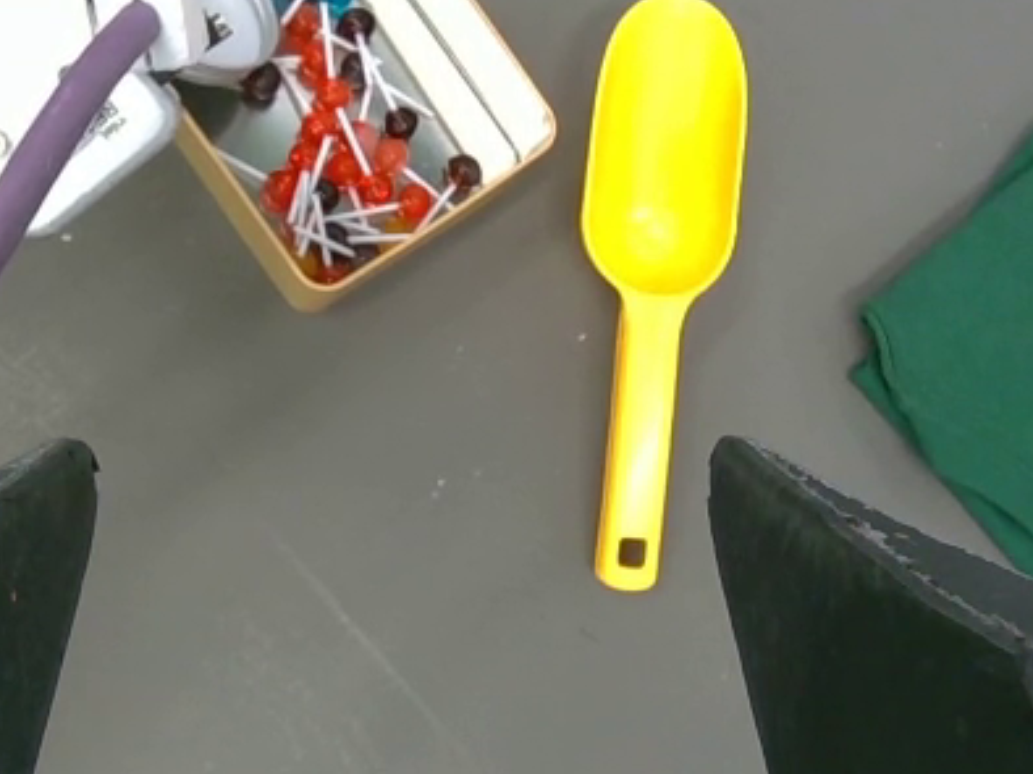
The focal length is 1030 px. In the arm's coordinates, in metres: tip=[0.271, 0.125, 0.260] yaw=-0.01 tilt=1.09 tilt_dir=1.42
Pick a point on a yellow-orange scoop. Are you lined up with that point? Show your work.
Yellow-orange scoop: pixel (664, 174)
Spot straight below the gripper: (245, 504)
Gap right in the picture ≈ 0.151 m
Gap up in the picture ≈ 0.126 m
Picture right, in the arm's axes = (cos(yaw), sin(yaw)) = (cos(-0.01), sin(-0.01)) = (1.000, -0.010)
Picture up, in the arm's axes = (-sin(yaw), cos(yaw)) = (0.010, 1.000)
Move = gap right × picture right + gap up × picture up = 0.151 × (1.000, -0.010) + 0.126 × (0.010, 1.000) = (0.152, 0.124) m
Goal = tip + move = (0.271, 0.125) + (0.152, 0.124) = (0.423, 0.249) m
Length of the move = √(0.152² + 0.124²) = 0.196 m
Lined up (within 0.02 m)? 0.196 ≥ 0.02, so no
